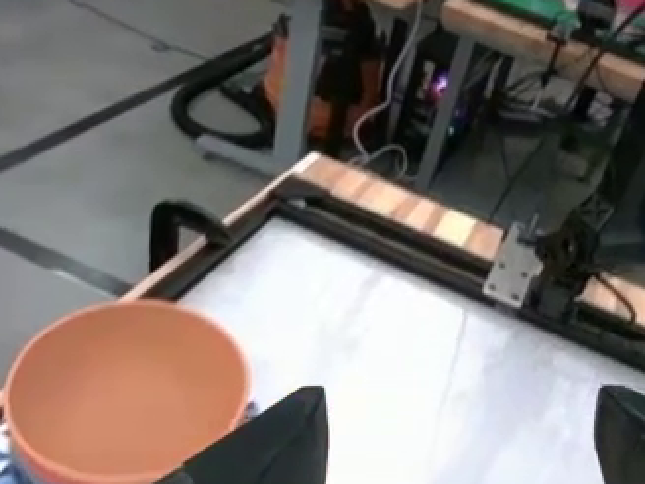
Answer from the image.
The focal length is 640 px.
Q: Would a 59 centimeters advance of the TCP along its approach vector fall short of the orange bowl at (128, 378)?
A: No
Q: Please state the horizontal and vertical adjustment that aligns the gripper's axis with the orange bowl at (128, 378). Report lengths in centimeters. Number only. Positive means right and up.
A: -22.1, -16.1
